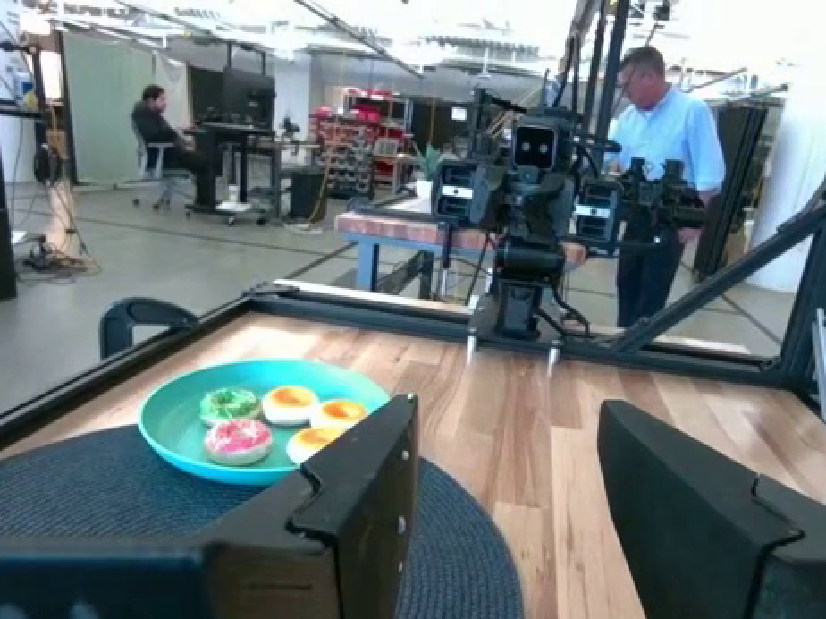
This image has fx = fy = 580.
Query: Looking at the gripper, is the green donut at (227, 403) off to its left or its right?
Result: The answer is left.
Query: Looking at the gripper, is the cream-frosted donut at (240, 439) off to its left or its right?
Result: The answer is left.
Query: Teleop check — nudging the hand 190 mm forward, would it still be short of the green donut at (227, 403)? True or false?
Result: True.
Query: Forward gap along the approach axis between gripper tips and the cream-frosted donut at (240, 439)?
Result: Looks like 0.294 m.
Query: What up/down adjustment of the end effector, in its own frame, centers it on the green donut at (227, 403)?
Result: It's 0.175 m down.
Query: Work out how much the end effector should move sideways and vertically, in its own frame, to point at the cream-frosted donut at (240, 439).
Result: Shift 0.188 m left and 0.177 m down.
